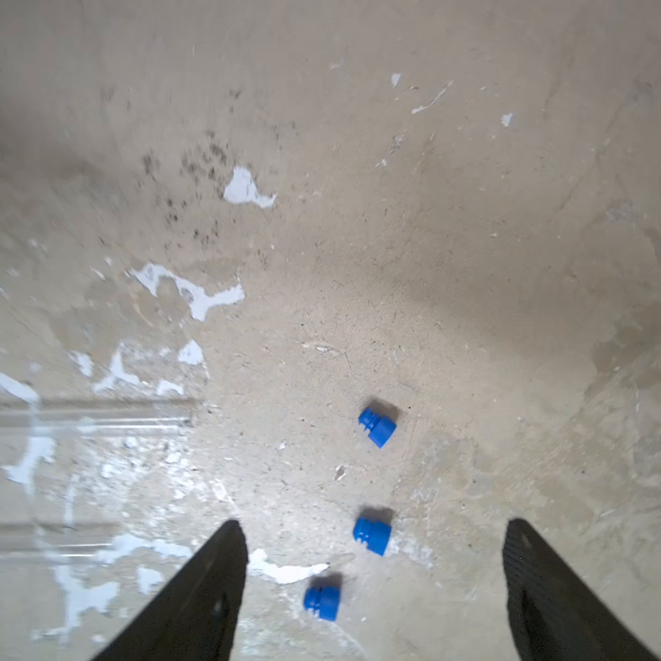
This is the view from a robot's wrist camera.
Q: Lining up with the stoppers at column 321, row 600 — what's the left/right and up/down move for the gripper?
A: 30 millimeters left; 135 millimeters down
Q: How far ahead, along the approach direction, is the stoppers at column 321, row 600 from the gripper fingers?
A: approx. 63 millimeters
